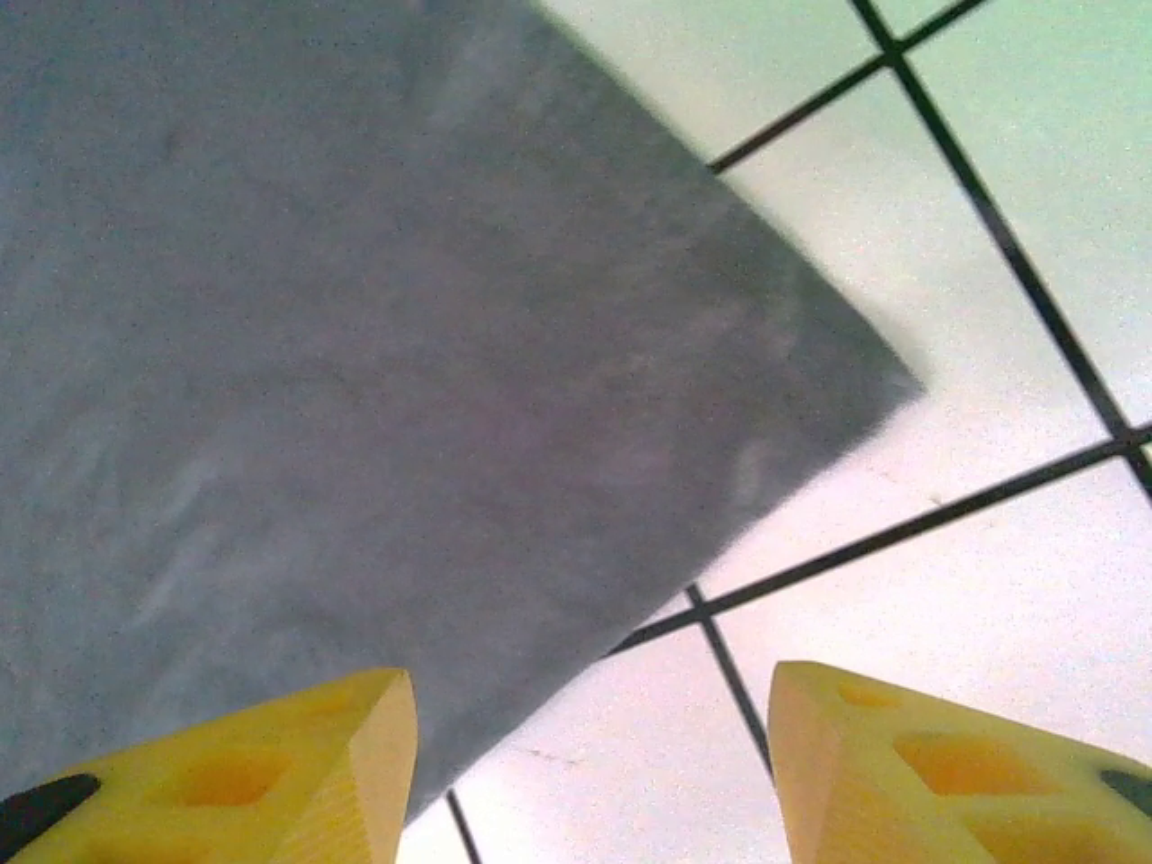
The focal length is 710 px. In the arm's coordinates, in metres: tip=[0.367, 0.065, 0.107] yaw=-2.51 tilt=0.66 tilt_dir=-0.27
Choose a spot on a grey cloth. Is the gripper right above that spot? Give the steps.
Grey cloth: at (405, 364)
Going straight down, the gripper lands at: (752, 589)
Error right in the picture ≈ -0.105 m
Error up in the picture ≈ 0.065 m
Picture right, in the arm's axes = (cos(yaw), sin(yaw)) = (cos(-2.51), sin(-2.51)) = (-0.807, -0.590)
Picture up, in the arm's axes = (-sin(yaw), cos(yaw)) = (0.590, -0.807)
Move = error right * picture right + error up * picture up = -0.105 * (-0.807, -0.590) + 0.065 * (0.590, -0.807) = (0.123, 0.009) m
New position = tip + move = (0.367, 0.065) + (0.123, 0.009) = (0.490, 0.074) m
Distance to move = sqrt(0.123^2 + 0.009^2) = 0.123 m
Lined up (within 0.02 m)? 0.123 >= 0.02, so no
